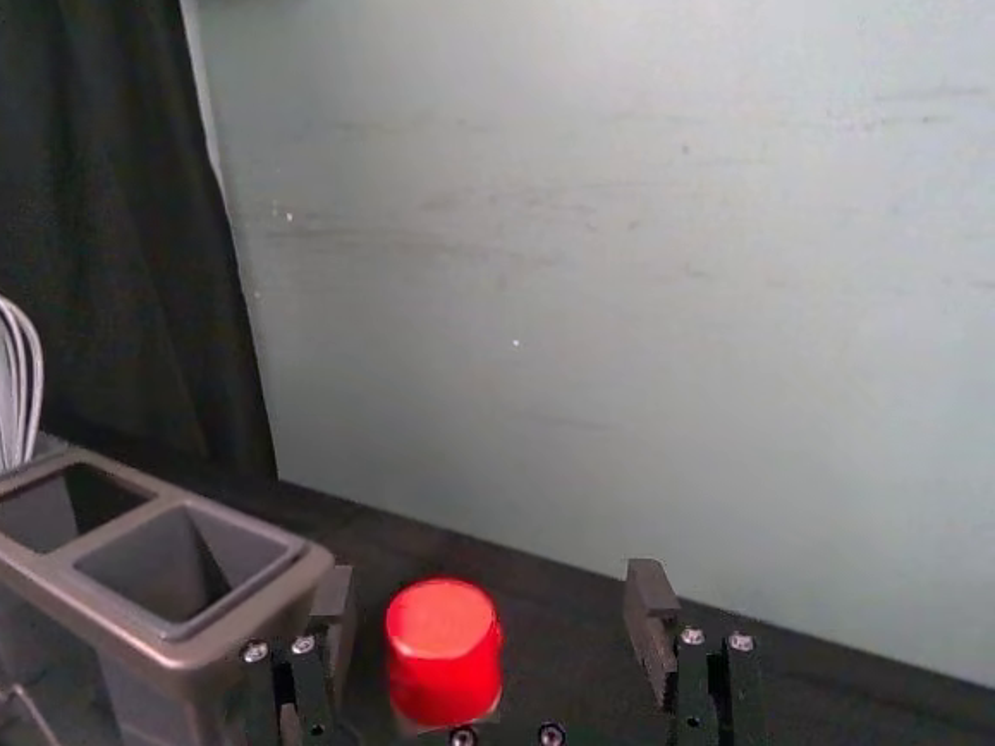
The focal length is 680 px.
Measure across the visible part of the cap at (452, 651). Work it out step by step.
Actual size ≈ 3.0 cm
Edge pixels: (388, 657), (503, 648)
Size in the image = sqrt((503 - 388)^2 + (657 - 648)^2) = 115 px
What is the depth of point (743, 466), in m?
0.68
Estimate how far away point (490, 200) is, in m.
0.73
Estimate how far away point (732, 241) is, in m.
0.62
